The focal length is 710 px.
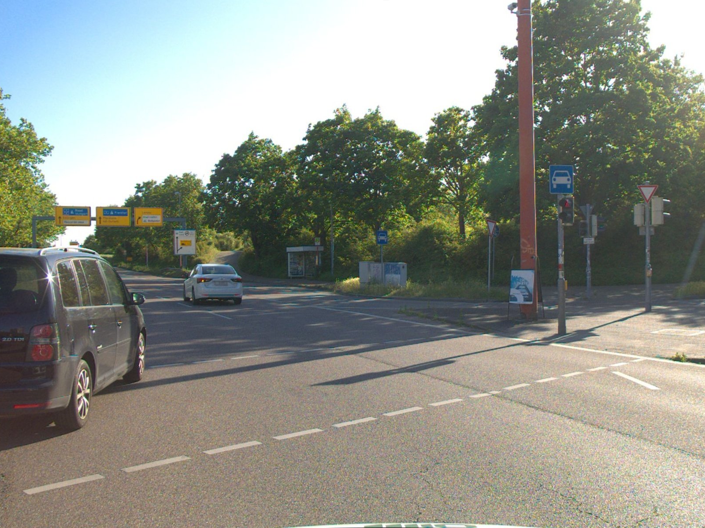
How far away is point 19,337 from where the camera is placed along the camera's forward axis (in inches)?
222

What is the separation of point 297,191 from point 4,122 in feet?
80.3

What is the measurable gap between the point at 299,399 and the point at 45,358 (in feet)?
9.88

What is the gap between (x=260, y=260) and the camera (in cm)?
6708

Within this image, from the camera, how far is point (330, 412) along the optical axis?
7.26 m

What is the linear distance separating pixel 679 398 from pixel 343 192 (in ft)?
140

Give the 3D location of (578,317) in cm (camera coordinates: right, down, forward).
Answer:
(575, 131, 1786)

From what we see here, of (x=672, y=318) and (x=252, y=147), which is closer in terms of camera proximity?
(x=672, y=318)

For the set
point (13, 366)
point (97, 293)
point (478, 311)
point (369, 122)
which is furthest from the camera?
point (369, 122)

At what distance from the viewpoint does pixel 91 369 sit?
689 centimetres

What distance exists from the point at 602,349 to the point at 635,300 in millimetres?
12353

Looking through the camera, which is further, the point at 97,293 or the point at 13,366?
the point at 97,293

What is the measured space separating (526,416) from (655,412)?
4.39 ft

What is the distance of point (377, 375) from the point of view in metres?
9.44

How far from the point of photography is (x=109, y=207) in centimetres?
7801

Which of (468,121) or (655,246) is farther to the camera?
(468,121)

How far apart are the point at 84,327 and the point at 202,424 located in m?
1.37

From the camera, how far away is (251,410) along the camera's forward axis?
24.3ft

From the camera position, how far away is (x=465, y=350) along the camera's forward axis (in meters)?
12.1

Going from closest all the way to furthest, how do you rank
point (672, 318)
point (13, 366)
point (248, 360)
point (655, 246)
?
1. point (13, 366)
2. point (248, 360)
3. point (672, 318)
4. point (655, 246)

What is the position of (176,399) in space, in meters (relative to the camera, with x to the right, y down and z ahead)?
(-1.94, 1.43, 7.97)

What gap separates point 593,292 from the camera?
28327 millimetres

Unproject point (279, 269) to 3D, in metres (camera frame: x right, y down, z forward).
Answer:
(-6.33, 0.49, 61.84)
